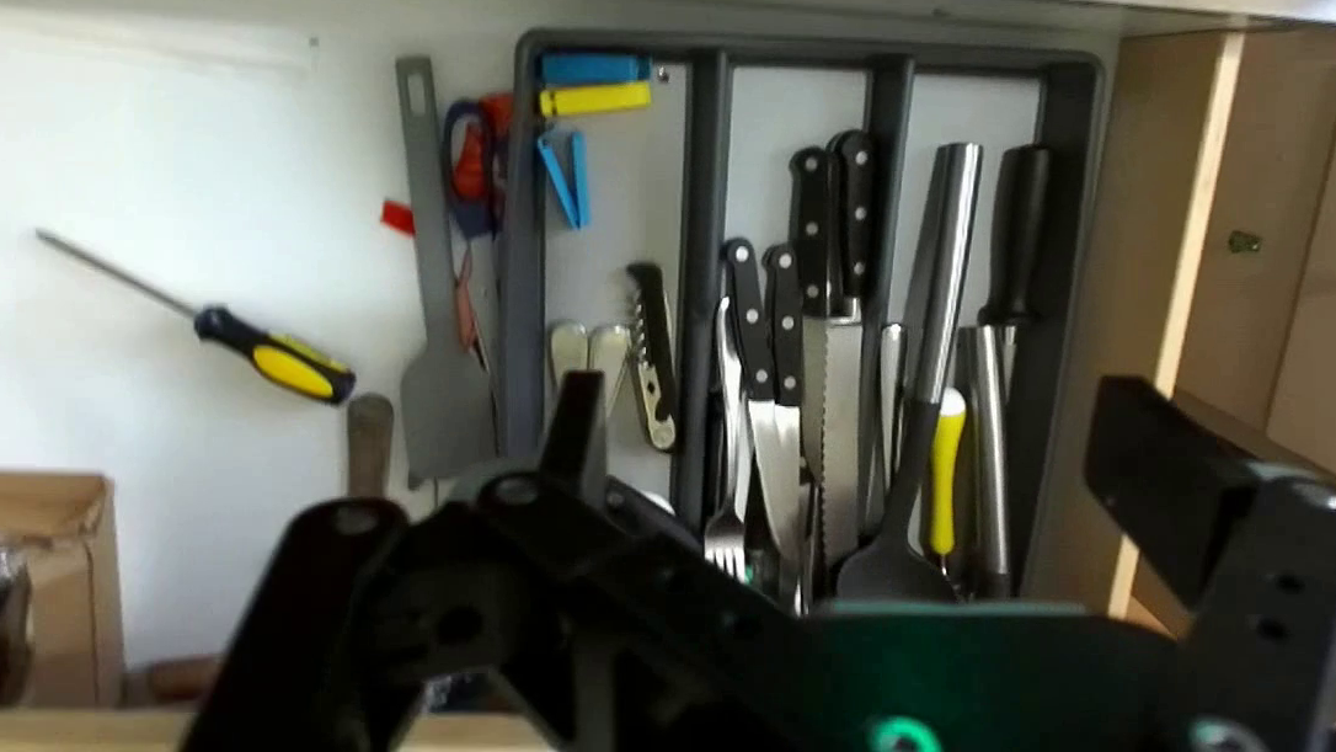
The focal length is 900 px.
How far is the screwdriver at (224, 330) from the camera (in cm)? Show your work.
Actual size ~ 20.0 cm
Opposite edges: (37, 237), (349, 393)
Size in pixels = sqrt((349 - 37)**2 + (393 - 237)**2) = 349 px
Distance from the camera = focal length * actual size / size in pixels = 900 * 20.0 / 349 = 51.6 cm
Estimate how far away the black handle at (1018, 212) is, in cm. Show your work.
Actual size ~ 10.9 cm
Opposite edges: (1004, 324), (1027, 147)
Size in pixels = sqrt((1027 - 1004)**2 + (324 - 147)**2) = 178 px
Distance from the camera = focal length * actual size / size in pixels = 900 * 10.9 / 178 = 55.1 cm
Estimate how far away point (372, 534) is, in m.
0.105
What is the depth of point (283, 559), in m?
0.102
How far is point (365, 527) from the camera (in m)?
0.106
